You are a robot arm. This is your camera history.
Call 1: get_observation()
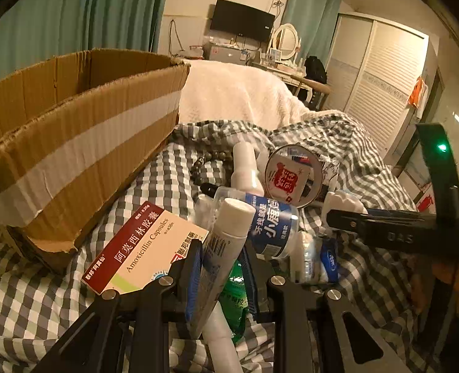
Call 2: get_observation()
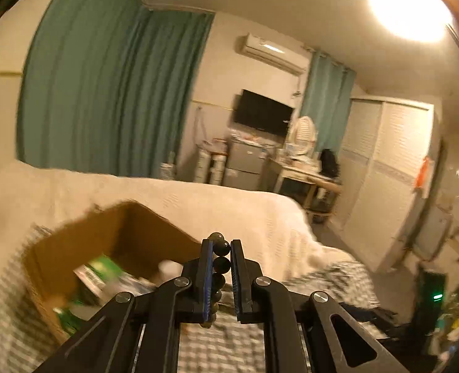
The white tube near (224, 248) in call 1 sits 3.9 inches from the camera.
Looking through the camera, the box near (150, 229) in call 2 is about 13.4 inches away.
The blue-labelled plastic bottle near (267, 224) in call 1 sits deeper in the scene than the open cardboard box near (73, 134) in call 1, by 3.5 inches.
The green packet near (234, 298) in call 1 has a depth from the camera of 5.5 inches.
